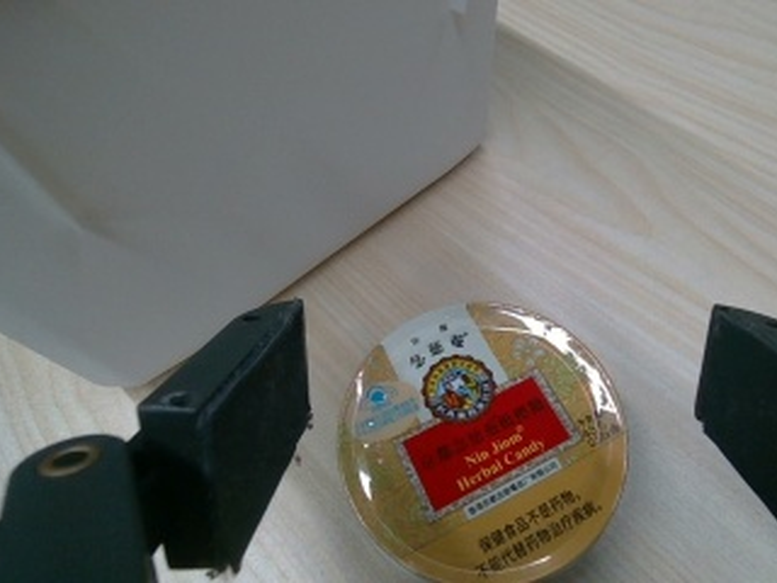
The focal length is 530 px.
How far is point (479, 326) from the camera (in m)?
0.141
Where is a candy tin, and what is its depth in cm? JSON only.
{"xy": [481, 440], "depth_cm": 12.5}
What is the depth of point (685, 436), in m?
0.149
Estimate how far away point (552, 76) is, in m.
0.231
